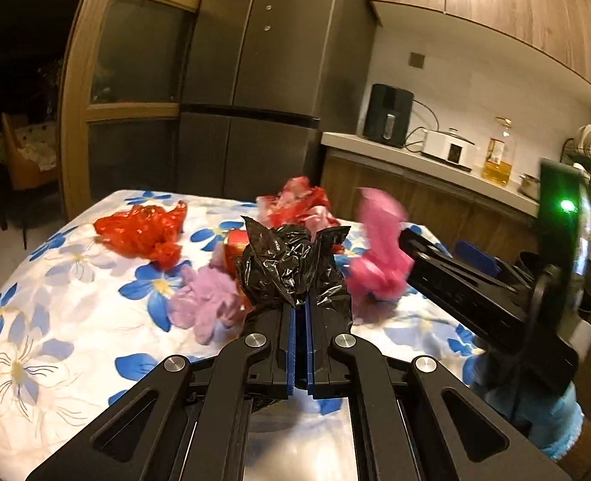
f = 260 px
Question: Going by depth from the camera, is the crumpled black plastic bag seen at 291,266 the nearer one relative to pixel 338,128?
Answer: yep

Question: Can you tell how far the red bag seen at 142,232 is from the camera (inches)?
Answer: 10.9

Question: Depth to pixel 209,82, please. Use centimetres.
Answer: 95.2

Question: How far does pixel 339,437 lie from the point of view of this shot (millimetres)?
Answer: 156

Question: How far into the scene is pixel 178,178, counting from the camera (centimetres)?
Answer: 123.7

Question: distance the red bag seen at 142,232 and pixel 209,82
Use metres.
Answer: 0.985

